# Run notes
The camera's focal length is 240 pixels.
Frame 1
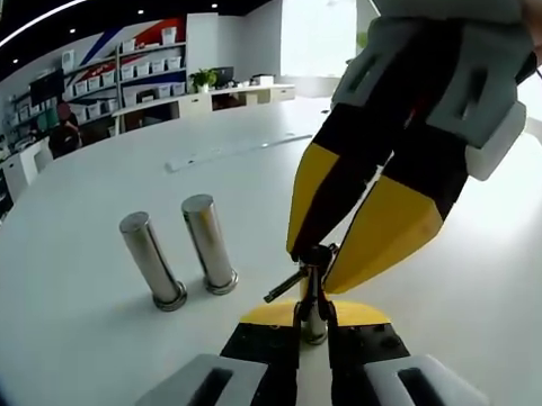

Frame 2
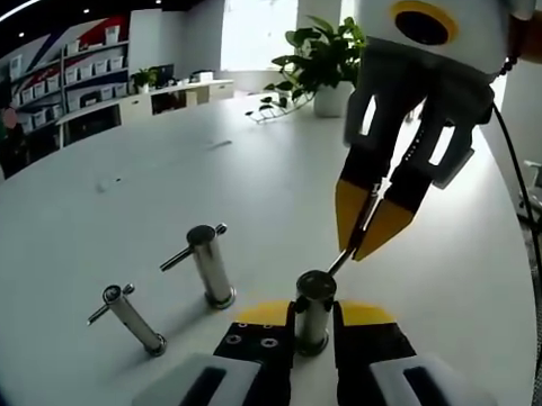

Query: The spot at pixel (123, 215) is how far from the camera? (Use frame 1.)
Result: The depth is 10 inches.
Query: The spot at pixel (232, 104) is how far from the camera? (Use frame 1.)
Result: Its depth is about 139 inches.
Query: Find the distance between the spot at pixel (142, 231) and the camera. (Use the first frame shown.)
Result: Its depth is about 5 inches.
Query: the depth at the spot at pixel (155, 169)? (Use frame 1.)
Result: It's about 15 inches away.
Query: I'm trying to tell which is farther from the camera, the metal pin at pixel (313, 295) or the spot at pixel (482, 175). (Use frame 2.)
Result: That's the spot at pixel (482, 175).
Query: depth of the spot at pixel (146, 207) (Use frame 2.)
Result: 11 inches or so.
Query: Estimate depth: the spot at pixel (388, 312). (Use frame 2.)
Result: Its depth is about 6 inches.
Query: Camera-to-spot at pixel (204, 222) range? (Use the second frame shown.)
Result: About 10 inches.
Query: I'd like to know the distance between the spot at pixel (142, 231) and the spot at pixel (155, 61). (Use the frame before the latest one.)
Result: The distance is about 207 inches.
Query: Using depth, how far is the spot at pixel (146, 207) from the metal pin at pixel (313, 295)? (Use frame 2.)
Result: Around 10 inches, point to point.
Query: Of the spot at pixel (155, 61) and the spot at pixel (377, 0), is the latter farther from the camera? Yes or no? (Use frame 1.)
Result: no
